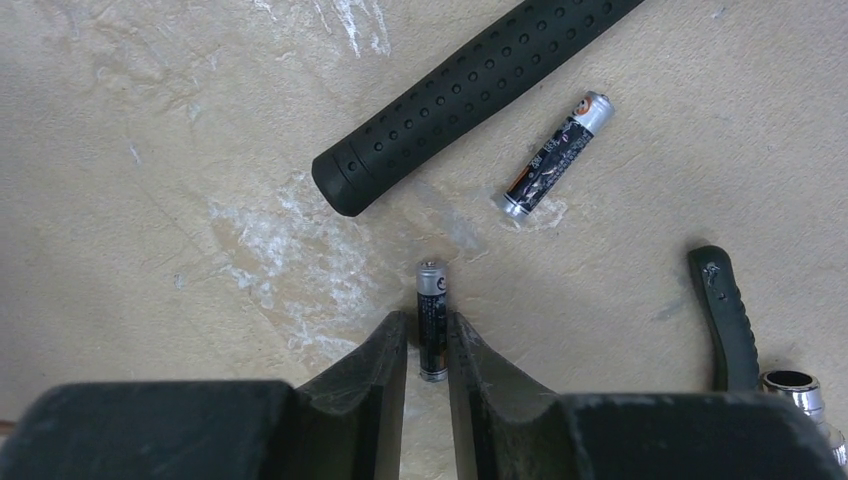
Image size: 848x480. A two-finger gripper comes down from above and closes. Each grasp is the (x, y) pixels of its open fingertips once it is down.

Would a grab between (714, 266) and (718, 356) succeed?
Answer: No

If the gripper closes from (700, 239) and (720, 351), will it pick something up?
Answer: No

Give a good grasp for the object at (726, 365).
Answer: [[665, 329], [769, 296]]

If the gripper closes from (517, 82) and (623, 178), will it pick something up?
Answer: Yes

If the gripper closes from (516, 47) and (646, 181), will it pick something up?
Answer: Yes

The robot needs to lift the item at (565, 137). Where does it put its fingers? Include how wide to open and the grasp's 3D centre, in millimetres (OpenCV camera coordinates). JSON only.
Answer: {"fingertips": [[509, 123], [589, 188]], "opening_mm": 32, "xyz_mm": [36, -27, 132]}

